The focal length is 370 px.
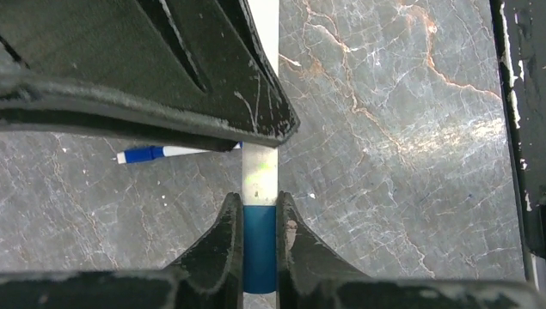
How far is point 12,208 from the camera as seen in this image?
34.9 cm

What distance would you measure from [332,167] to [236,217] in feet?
0.68

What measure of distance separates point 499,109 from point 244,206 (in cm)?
25.2

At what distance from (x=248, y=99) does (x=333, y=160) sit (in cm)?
20.6

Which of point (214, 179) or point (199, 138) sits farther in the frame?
point (214, 179)

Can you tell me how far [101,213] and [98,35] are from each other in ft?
0.97

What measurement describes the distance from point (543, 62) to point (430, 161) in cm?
11.0

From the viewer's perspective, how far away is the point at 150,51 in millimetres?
91

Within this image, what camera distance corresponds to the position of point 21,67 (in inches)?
2.68

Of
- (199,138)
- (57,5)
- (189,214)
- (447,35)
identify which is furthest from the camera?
(189,214)

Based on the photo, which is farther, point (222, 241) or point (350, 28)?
point (350, 28)

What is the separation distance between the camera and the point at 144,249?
0.34 meters

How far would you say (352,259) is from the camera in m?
0.33

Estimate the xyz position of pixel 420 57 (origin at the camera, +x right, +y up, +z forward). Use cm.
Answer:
(11.4, 7.6, 28.8)

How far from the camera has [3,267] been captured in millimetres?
363

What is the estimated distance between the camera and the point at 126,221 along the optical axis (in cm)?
34.0

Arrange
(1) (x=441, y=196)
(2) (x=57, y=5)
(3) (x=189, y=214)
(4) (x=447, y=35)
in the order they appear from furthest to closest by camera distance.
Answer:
(3) (x=189, y=214), (1) (x=441, y=196), (4) (x=447, y=35), (2) (x=57, y=5)

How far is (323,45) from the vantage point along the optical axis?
0.964 feet

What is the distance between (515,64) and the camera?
0.28 meters

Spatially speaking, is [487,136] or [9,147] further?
[9,147]

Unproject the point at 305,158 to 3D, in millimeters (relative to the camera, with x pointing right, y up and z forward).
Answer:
(27, -3, 312)

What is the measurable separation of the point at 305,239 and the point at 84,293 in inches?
2.67

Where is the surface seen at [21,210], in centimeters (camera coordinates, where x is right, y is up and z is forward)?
(-24.0, -5.4, 34.9)
